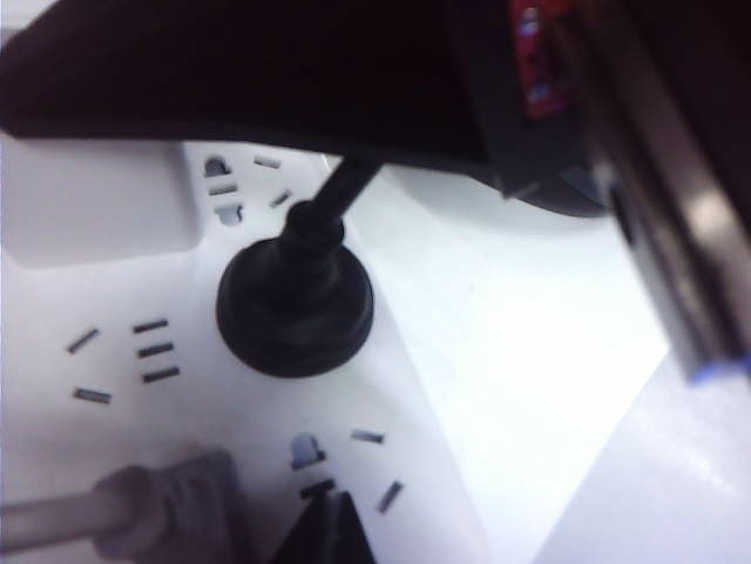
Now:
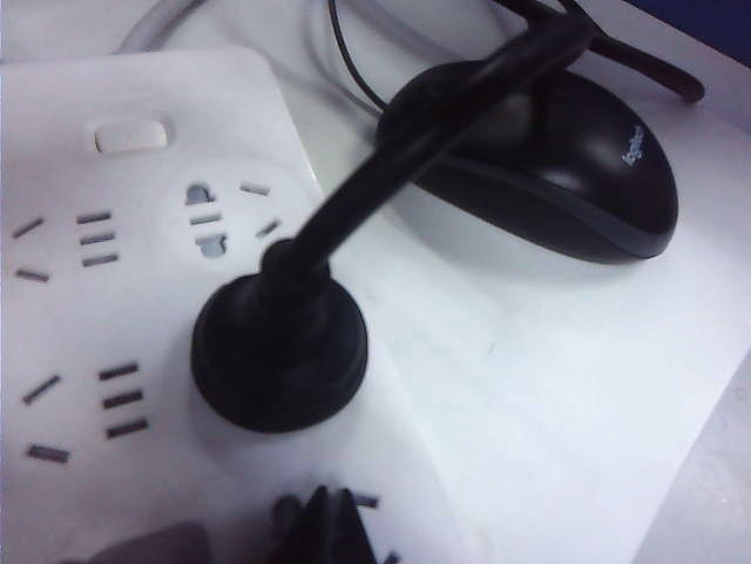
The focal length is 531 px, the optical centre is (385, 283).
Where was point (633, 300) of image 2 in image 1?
[600, 266]
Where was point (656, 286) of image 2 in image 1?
[622, 254]
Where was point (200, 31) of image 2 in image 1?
hidden
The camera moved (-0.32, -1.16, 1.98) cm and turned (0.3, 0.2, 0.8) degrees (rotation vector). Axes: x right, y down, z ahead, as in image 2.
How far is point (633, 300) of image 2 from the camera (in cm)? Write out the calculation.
In image 1: (600, 266)
Lens distortion: small
With the camera's turn undone = (600, 266) rotated by (-0.3, -0.2, -0.8) degrees = (598, 266)
Disparity in x = 598 - 633 = -35 px
Pixels from centre = 598 - 385 = 213 px
Depth = (focal length * move right - pixels from centre * move ahead) / disparity = (531 * (-0.32) - 213 * 1.98) / (-35) = (-169.92 - 421.74) / (-35) = -591.66 / (-35) = 16.9 cm
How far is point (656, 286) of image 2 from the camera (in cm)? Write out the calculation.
In image 1: (622, 254)
Lens distortion: small
With the camera's turn undone = (622, 254) rotated by (-0.3, -0.2, -0.8) degrees = (619, 254)
Disparity in x = 619 - 656 = -37 px
Pixels from centre = 619 - 385 = 234 px
Depth = (focal length * move right - pixels from centre * move ahead) / disparity = (531 * (-0.32) - 234 * 1.98) / (-37) = (-169.92 - 463.32) / (-37) = -633.24 / (-37) = 17.1 cm
